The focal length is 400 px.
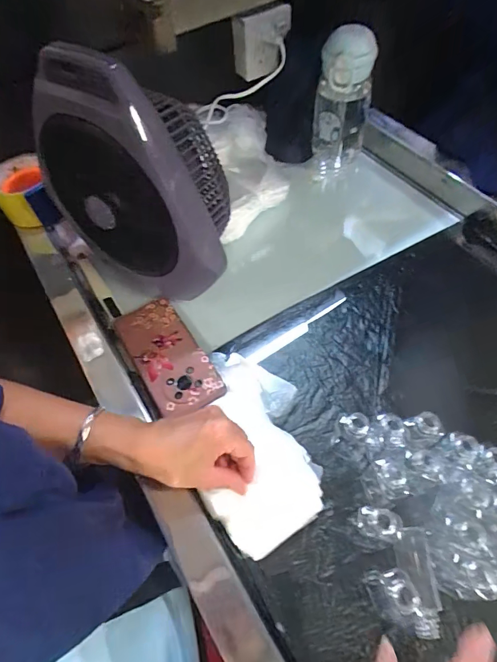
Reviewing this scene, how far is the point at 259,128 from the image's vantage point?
67.0 centimetres

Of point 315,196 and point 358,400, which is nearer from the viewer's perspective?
point 358,400

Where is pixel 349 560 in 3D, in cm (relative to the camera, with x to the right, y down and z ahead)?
(9.4, 21.4, 37.3)

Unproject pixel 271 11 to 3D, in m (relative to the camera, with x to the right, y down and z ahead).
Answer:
(0.034, -0.467, 0.583)

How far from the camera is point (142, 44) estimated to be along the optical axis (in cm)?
36.9

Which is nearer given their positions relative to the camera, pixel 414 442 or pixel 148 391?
pixel 414 442

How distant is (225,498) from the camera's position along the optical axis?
383 mm

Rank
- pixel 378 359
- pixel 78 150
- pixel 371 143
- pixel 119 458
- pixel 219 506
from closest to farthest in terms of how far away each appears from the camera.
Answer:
pixel 119 458
pixel 219 506
pixel 78 150
pixel 378 359
pixel 371 143

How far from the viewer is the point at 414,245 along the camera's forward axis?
56.6cm

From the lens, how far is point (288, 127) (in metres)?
0.655

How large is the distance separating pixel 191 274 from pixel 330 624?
15.65 inches

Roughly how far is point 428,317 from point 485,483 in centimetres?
21.7

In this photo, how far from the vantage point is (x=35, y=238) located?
0.569 meters

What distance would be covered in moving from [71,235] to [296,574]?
0.565m

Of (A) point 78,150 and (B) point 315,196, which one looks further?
(B) point 315,196

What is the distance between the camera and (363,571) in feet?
1.199

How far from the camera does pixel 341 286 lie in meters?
0.541

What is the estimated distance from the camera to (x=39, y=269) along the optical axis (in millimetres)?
539

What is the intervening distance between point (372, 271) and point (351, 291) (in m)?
0.046

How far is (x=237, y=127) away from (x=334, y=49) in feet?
0.604

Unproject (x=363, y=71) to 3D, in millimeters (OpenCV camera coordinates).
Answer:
(157, -353, 543)

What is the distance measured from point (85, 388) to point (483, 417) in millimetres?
436

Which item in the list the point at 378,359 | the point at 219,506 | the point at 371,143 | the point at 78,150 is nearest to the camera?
the point at 219,506
